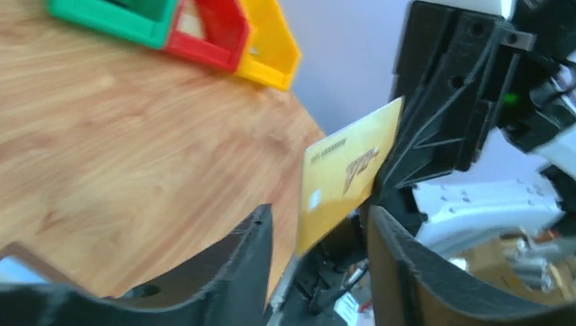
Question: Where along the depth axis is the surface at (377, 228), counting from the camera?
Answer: 11.8 cm

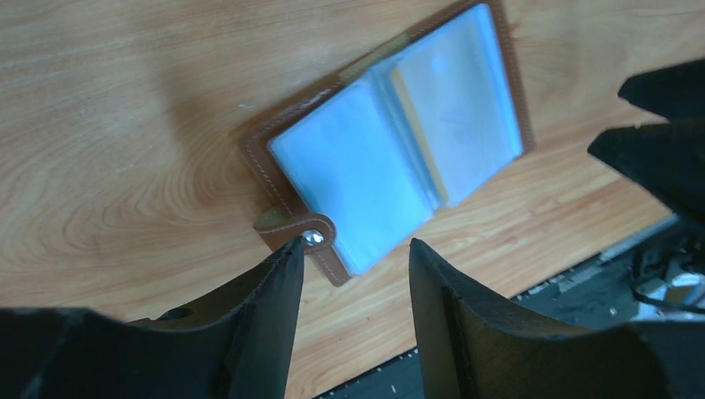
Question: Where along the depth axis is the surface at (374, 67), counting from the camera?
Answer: 17.2 cm

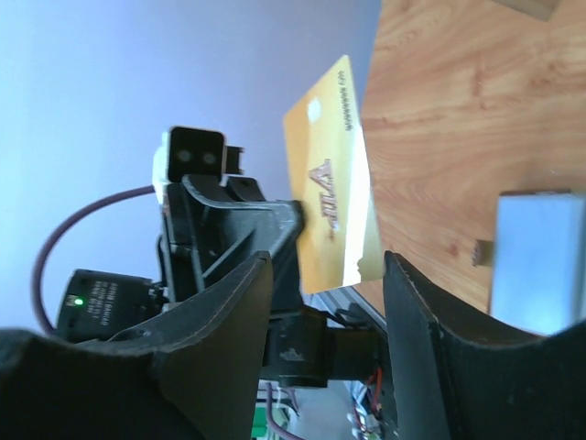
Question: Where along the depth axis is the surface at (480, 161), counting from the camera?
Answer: 35.0 cm

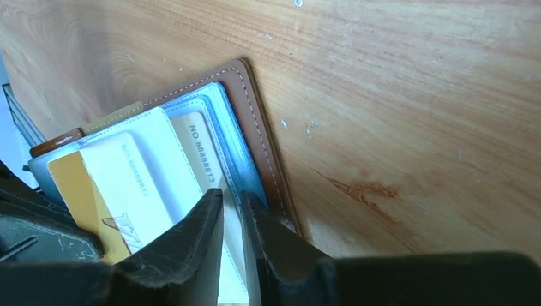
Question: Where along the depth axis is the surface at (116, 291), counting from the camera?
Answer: 3.6 cm

